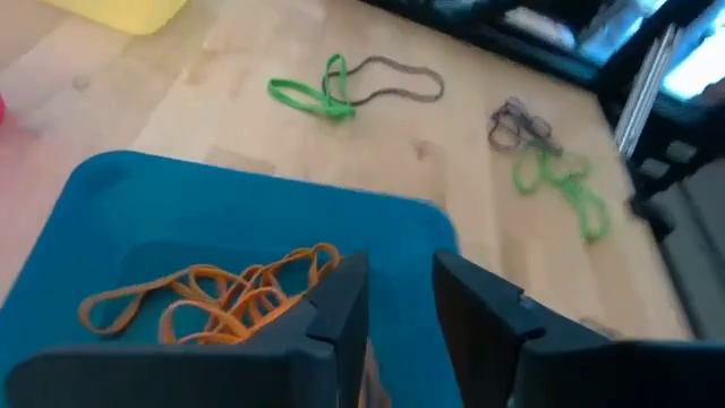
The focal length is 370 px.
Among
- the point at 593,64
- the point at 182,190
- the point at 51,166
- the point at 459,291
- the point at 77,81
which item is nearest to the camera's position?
the point at 459,291

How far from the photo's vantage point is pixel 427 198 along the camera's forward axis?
0.301m

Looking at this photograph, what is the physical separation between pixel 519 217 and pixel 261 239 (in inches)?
8.78

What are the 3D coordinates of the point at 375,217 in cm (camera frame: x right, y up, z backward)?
(0.6, -0.6, -21.6)

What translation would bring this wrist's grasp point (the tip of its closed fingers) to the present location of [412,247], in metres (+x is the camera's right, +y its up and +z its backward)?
(0.019, -0.006, -0.119)

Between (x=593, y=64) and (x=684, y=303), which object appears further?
(x=593, y=64)

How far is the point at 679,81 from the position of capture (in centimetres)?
53.5

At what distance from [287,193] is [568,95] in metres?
0.439

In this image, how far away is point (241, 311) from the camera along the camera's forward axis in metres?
0.189

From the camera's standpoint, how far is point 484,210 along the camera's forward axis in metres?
0.315

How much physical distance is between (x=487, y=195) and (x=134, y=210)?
267 millimetres

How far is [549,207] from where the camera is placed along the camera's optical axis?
343 millimetres

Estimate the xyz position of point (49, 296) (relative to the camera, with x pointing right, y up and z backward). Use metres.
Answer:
(-0.126, -0.035, -0.144)

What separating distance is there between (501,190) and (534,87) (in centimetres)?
20.5

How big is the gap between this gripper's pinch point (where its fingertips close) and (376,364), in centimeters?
12.0

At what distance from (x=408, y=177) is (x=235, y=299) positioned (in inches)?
6.63

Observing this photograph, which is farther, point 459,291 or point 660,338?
point 660,338

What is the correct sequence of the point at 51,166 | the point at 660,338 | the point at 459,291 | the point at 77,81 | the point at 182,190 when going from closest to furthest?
1. the point at 459,291
2. the point at 182,190
3. the point at 51,166
4. the point at 77,81
5. the point at 660,338

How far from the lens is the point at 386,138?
0.326 metres

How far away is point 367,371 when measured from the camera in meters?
0.200

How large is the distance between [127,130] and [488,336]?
271 mm

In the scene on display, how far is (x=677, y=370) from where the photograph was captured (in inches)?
1.35

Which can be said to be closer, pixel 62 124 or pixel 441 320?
pixel 441 320

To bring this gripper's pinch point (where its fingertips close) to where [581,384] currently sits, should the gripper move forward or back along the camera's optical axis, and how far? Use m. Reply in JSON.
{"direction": "back", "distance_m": 0.066}

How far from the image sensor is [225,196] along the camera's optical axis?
0.632 feet

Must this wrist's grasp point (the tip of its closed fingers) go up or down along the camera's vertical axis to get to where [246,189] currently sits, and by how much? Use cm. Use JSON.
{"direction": "up", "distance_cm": 2.8}

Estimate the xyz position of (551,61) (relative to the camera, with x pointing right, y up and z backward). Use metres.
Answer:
(0.245, 0.193, -0.482)
